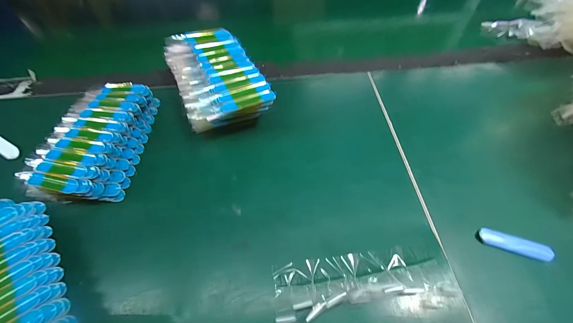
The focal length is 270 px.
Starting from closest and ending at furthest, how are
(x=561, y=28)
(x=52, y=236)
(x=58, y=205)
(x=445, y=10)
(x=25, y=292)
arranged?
1. (x=25, y=292)
2. (x=52, y=236)
3. (x=58, y=205)
4. (x=561, y=28)
5. (x=445, y=10)

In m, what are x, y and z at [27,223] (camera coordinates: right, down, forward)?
(-0.240, 0.057, 0.250)

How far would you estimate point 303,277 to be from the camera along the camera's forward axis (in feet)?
0.809

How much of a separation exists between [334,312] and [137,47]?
116.7cm

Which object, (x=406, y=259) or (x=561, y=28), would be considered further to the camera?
(x=561, y=28)

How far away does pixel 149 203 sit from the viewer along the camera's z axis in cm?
30.3

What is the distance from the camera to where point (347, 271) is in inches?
9.81

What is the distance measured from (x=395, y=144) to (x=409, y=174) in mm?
44

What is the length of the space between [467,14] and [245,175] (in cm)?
174.4

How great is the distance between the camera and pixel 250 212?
28.7cm

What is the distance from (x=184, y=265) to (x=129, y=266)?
55 millimetres

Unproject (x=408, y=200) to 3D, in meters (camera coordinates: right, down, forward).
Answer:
(0.130, 0.042, 0.289)

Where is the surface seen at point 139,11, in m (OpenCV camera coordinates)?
(-0.562, -0.573, 1.033)

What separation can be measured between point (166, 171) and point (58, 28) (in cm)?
83.2

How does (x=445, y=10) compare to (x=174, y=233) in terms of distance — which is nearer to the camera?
(x=174, y=233)

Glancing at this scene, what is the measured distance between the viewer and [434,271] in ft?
0.802

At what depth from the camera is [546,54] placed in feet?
1.342

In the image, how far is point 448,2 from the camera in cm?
179.3

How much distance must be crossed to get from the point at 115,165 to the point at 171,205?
0.077 metres

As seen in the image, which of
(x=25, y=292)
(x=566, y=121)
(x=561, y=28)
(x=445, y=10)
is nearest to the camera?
(x=25, y=292)

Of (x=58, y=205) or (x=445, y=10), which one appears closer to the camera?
(x=58, y=205)

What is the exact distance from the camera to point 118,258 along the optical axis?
269 mm

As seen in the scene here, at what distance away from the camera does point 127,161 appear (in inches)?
12.32
